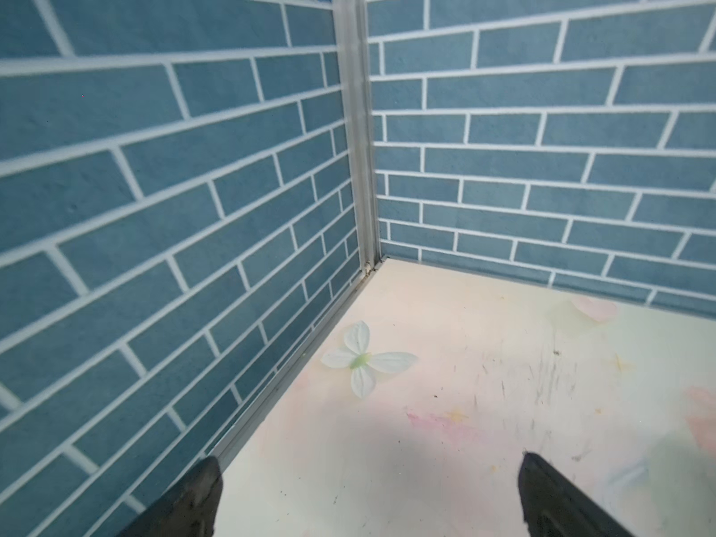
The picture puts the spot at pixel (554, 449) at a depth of twenty-six centimetres.
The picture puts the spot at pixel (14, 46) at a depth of eighteen centimetres.
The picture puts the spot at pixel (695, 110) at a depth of thirty-two centimetres.
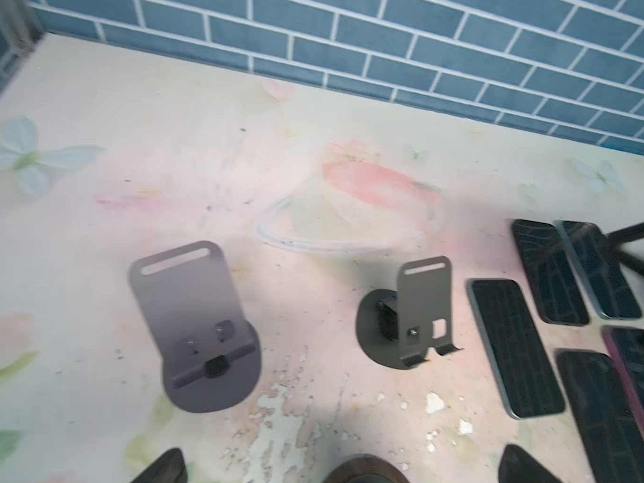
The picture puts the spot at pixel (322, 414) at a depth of twenty-seven centimetres.
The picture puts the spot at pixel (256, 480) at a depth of twenty-four centimetres.
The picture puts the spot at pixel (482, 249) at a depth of forty-two centimetres.
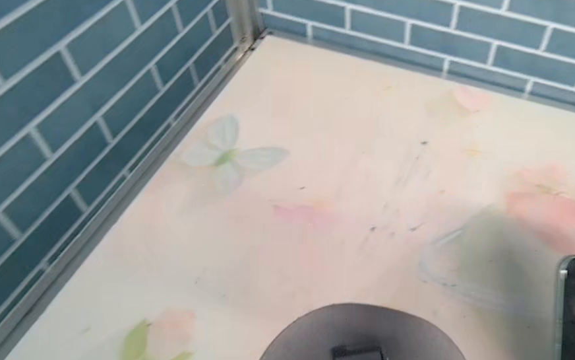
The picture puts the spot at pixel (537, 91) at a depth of fifty-eight centimetres.
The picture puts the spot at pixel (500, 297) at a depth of thirty-nine centimetres.
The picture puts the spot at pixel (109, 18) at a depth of fifty-two centimetres.
